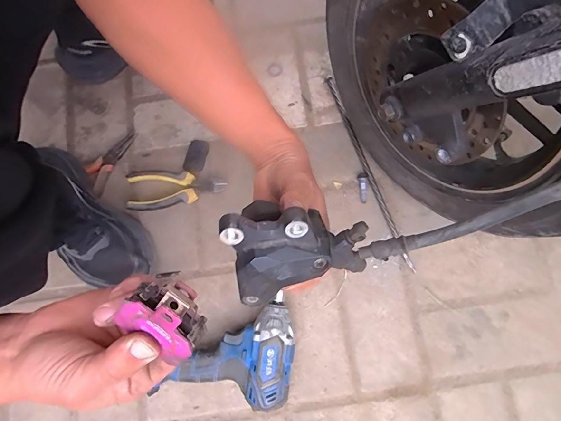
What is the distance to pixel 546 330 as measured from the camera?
0.455 meters

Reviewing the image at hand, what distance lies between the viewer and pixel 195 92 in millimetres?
303

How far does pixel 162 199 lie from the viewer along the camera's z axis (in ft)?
1.705

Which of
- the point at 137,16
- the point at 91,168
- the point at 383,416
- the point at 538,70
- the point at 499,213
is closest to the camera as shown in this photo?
the point at 538,70

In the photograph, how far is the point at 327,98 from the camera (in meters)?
0.549

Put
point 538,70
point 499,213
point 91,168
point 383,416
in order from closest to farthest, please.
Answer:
point 538,70 → point 499,213 → point 383,416 → point 91,168

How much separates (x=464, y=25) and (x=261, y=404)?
1.418 ft

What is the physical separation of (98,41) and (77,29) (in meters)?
0.028

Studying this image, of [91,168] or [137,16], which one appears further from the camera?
[91,168]

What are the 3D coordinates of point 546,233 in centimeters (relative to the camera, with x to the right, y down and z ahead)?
(25.3, 2.2, 31.2)

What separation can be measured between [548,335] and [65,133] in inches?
31.34

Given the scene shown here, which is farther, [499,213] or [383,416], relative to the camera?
[383,416]

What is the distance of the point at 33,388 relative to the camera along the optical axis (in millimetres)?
206

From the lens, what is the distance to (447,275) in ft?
1.578

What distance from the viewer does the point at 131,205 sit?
52.1cm

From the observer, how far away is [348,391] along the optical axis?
45.8 centimetres

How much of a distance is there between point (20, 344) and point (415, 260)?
0.452 meters

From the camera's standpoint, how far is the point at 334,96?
54.7 centimetres

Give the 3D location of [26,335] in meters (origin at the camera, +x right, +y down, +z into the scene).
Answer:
(-0.170, 0.084, 0.227)

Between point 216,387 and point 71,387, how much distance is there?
0.308 meters

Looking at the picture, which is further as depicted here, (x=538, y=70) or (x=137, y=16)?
(x=137, y=16)

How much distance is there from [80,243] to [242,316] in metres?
0.242

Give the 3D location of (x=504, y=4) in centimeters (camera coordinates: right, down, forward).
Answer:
(14.9, -13.7, 21.9)
